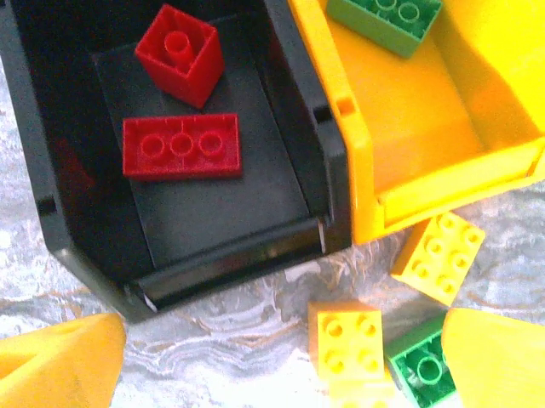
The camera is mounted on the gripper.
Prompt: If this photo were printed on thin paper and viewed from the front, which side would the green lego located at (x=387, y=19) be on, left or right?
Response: right

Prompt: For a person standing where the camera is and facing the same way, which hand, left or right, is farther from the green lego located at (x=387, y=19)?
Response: left

